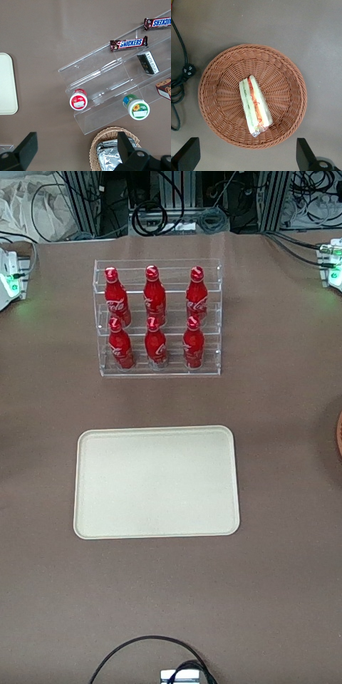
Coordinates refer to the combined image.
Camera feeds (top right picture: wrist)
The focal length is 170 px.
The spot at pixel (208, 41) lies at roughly 0.47 meters from the camera.
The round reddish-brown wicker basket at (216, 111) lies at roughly 0.49 meters from the camera.
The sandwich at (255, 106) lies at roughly 0.40 meters from the camera.
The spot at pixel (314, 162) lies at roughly 0.11 meters from the camera.
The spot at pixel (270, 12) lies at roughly 0.44 meters from the camera.
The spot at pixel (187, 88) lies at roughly 0.51 meters from the camera.
